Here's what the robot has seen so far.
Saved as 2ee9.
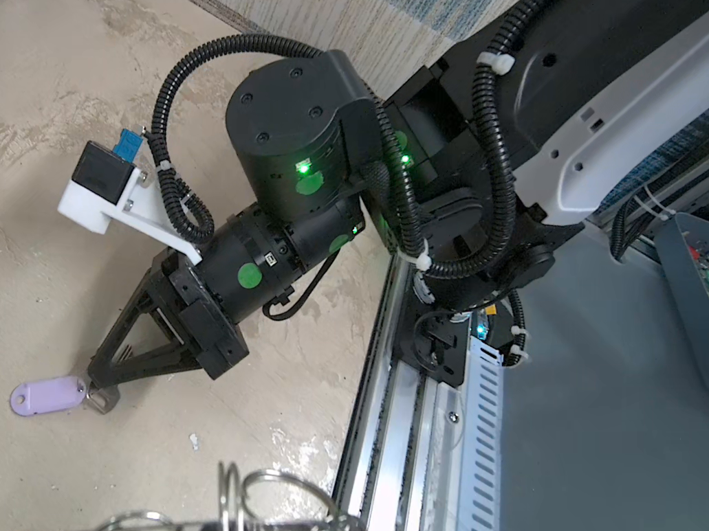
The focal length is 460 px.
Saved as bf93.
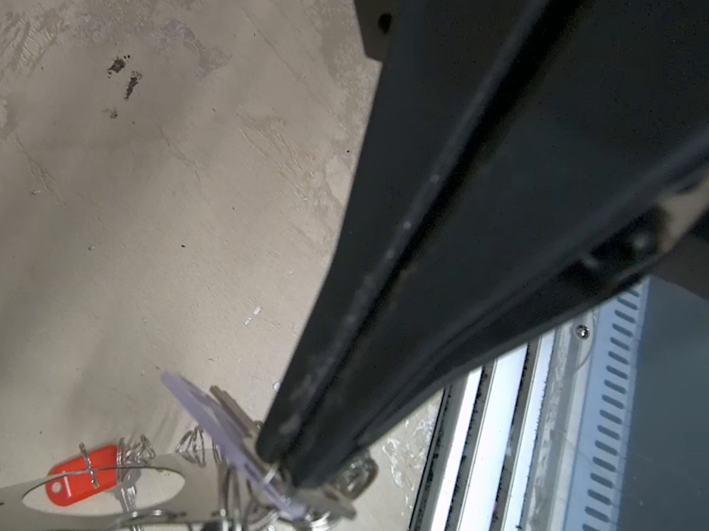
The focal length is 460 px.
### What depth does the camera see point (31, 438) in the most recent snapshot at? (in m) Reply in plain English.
The depth of point (31, 438) in the most recent snapshot is 0.230 meters.

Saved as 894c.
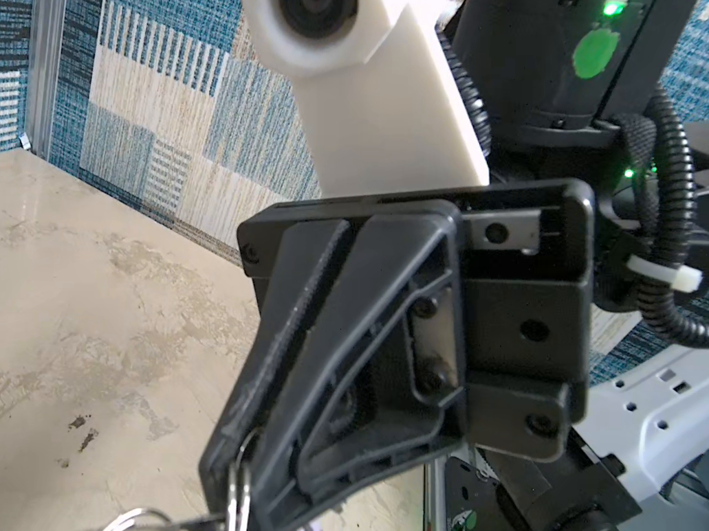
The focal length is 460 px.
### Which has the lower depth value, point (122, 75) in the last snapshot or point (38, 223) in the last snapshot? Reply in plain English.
Depth-wise, of point (122, 75) in the last snapshot and point (38, 223) in the last snapshot, the nearer is point (38, 223) in the last snapshot.

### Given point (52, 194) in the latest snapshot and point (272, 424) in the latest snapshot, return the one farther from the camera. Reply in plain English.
Between point (52, 194) in the latest snapshot and point (272, 424) in the latest snapshot, the greater distance from the camera belongs to point (52, 194) in the latest snapshot.

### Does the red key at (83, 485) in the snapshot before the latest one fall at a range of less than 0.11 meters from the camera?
No

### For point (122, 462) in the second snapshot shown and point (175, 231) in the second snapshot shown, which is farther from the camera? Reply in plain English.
Between point (122, 462) in the second snapshot shown and point (175, 231) in the second snapshot shown, the object deeper in the scene is point (175, 231) in the second snapshot shown.

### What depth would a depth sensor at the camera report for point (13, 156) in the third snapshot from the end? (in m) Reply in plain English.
The distance from the camera to point (13, 156) in the third snapshot from the end is 0.347 meters.

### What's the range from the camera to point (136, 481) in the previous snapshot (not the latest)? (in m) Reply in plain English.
Point (136, 481) in the previous snapshot (not the latest) appears at a camera distance of 0.250 meters.

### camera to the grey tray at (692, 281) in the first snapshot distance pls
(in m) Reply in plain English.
The grey tray at (692, 281) in the first snapshot sits 0.720 meters from the camera.

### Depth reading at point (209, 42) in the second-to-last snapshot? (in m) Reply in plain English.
The distance between the lens and point (209, 42) in the second-to-last snapshot is 0.348 meters.

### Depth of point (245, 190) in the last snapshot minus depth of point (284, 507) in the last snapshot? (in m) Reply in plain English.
The depth offset of point (245, 190) in the last snapshot relative to point (284, 507) in the last snapshot is 0.581 meters.

